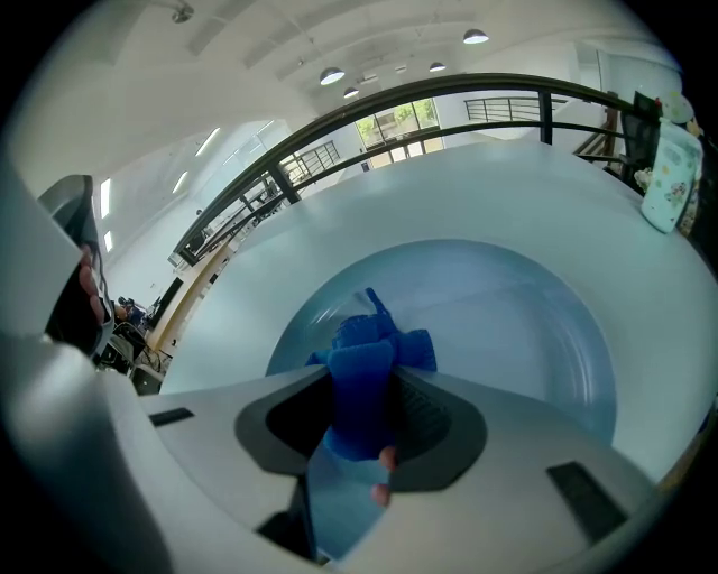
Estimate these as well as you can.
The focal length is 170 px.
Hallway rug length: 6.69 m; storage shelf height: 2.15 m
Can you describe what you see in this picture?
A gripper holds a dark blue cloth-like item over a round blue plate or tray on a white table, with a black railing and a bright, open room with hanging lamps behind it.
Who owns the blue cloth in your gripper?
Can't tell from the photo.
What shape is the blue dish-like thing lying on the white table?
Round.
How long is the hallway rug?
The hallway rug is 6.69 m long.
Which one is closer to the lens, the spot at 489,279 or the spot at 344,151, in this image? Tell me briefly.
That's the spot at 489,279.
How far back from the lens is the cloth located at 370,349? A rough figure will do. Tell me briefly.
Approximately 89 mm.
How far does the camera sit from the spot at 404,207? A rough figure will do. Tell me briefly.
Roughly 281 mm from the viewpoint.
